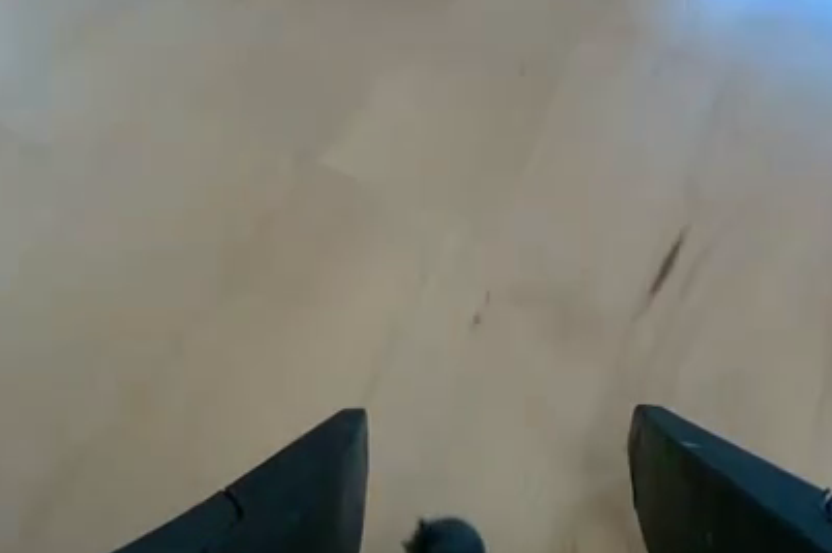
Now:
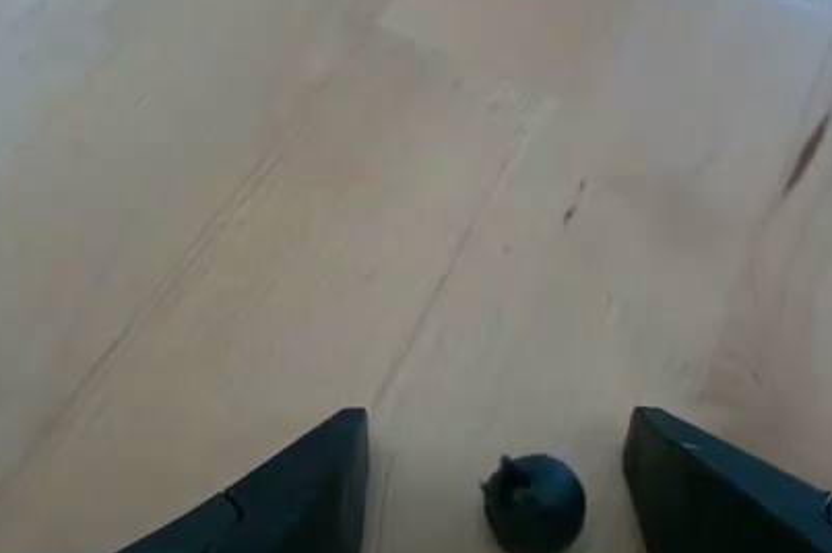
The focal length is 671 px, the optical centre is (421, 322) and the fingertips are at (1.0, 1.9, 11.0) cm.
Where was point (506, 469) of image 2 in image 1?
[422, 530]
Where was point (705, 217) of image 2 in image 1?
[584, 322]
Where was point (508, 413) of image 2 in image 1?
[427, 486]
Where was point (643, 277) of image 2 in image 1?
[535, 373]
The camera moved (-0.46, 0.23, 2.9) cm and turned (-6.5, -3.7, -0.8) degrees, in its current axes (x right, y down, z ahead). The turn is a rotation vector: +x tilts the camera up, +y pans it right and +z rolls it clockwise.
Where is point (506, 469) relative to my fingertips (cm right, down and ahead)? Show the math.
Same point in image 1: (422, 530)
Lens distortion: small
Corrected for the turn = (422, 530) rotated by (6.5, 3.7, 0.8) degrees = (462, 450)
Parallax in x = 462 - 506 = -44 px
Pixels from centre = 462 - 421 = 41 px
Depth = (focal length * move right - pixels from centre * move ahead) / parallax = (671 * (-0.46) - 41 * 2.9) / (-44) = (-308.66 - 118.9) / (-44) = -427.56 / (-44) = 9.7 cm
Right of the camera = (x - centre x) * depth / focal length = (506 - 421) * 9.7 / 671 = 1.2 cm
Down from the camera = (y - centre y) * depth / focal length = (469 - 322) * 9.7 / 671 = 2.1 cm
Offset = (right, down, depth) - fingertips = (1.2, 2.1, 9.7) - (1.0, 1.9, 11.0) = (0.2, 0.2, -1.3) cm
Between the fingers? yes
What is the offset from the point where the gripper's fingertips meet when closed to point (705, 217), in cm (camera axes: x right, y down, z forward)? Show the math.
Same point in image 1: (584, 322)
Lens distortion: small
Corrected for the turn = (584, 322) rotated by (6.5, 3.7, 0.8) degrees = (632, 247)
Parallax in x = 632 - 705 = -73 px
Pixels from centre = 632 - 421 = 211 px
Depth = (focal length * move right - pixels from centre * move ahead) / parallax = (671 * (-0.46) - 211 * 2.9) / (-73) = (-308.66 - 611.9) / (-73) = -920.56 / (-73) = 12.6 cm
Right of the camera = (x - centre x) * depth / focal length = (705 - 421) * 12.6 / 671 = 5.3 cm
Down from the camera = (y - centre y) * depth / focal length = (217 - 322) * 12.6 / 671 = -2.0 cm
Offset = (right, down, depth) - fingertips = (5.3, -2.0, 12.6) - (1.0, 1.9, 11.0) = (4.3, -3.9, 1.6) cm
Between the fingers? no
